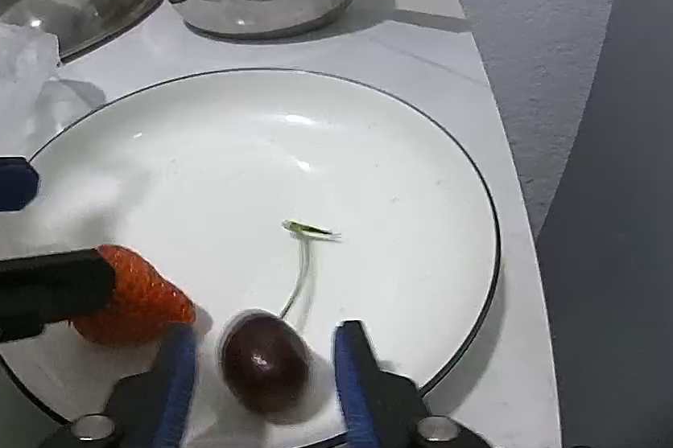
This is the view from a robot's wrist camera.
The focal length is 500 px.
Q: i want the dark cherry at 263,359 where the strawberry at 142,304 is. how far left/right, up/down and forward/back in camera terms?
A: left: 3.6 cm, up: 0.7 cm, forward: 2.9 cm
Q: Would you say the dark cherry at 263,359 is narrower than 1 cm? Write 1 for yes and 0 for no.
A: 0
